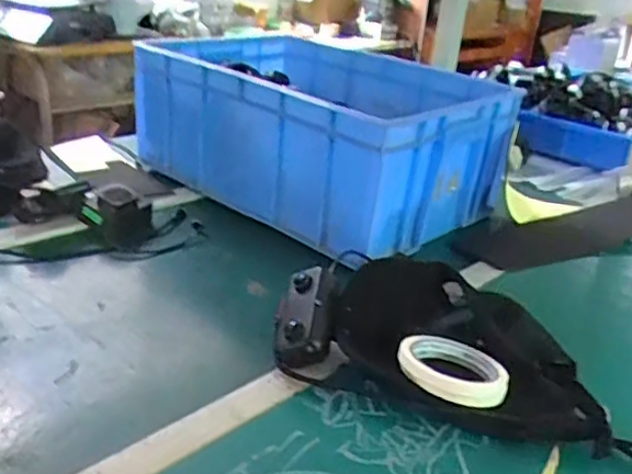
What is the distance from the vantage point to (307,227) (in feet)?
2.905

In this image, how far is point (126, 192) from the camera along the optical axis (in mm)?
875

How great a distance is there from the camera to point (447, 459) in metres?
0.529

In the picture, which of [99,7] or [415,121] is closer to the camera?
[415,121]

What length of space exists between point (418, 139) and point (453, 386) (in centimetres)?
36.1

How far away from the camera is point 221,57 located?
3.407 feet

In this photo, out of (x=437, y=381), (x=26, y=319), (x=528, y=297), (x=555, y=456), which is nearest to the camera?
(x=555, y=456)

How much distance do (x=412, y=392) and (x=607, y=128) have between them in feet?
2.704

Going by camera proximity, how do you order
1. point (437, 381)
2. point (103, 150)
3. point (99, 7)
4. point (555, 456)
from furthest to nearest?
point (99, 7) → point (103, 150) → point (437, 381) → point (555, 456)

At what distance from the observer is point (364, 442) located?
1.769 feet

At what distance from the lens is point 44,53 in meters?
1.911

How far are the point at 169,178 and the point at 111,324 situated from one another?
1.301 feet

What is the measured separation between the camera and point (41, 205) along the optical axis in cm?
82.5

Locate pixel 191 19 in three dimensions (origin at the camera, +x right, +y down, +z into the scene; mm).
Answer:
(-431, -755, 2295)

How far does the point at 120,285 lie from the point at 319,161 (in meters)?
0.283

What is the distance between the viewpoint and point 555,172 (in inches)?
47.46

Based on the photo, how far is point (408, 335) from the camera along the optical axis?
2.084 ft

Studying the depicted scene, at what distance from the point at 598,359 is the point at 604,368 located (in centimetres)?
1.5

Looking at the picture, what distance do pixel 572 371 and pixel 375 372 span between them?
177mm

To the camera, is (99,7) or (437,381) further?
(99,7)

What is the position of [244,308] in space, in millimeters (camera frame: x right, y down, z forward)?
(-80, 80, 741)

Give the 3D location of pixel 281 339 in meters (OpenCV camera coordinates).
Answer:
(-0.032, 0.095, 0.611)

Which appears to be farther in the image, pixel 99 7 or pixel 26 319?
pixel 99 7
